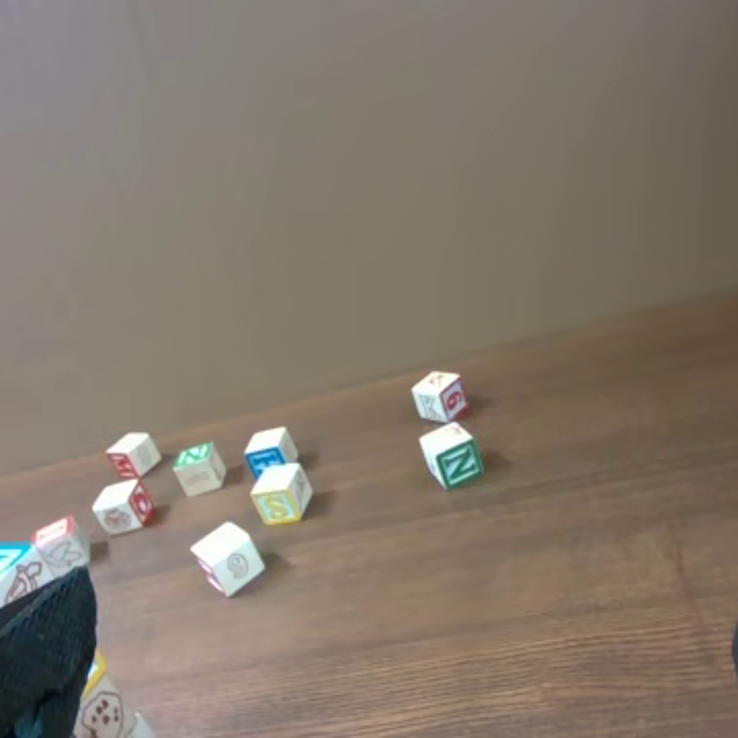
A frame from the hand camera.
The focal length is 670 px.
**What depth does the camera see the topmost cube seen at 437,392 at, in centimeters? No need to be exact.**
Approx. 53 cm

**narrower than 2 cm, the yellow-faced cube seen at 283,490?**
No

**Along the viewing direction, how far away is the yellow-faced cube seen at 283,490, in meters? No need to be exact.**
Approx. 0.46 m

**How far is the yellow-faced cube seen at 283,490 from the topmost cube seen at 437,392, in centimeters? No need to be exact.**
Approx. 14 cm

